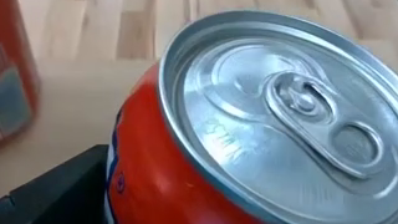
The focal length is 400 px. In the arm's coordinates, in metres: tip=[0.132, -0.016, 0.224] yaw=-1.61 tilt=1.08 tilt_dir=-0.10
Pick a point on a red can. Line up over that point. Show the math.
Red can: at (273, 175)
Where the gripper would land: (243, 163)
Gap right in the picture ≈ -0.002 m
Gap up in the picture ≈ -0.022 m
Picture right, in the arm's axes = (cos(yaw), sin(yaw)) = (cos(-1.61), sin(-1.61)) = (-0.039, -0.999)
Picture up, in the arm's axes = (-sin(yaw), cos(yaw)) = (0.999, -0.039)
Move = gap right × picture right + gap up × picture up = -0.002 × (-0.039, -0.999) + (-0.022) × (0.999, -0.039) = (-0.022, 0.003) m
Goal = tip + move = (0.132, -0.016) + (-0.022, 0.003) = (0.110, -0.013) m
Distance to move = √((-0.022)² + 0.003²) = 0.022 m
Lined up to begin with (within 0.02 m)? 0.022 ≥ 0.02, so no
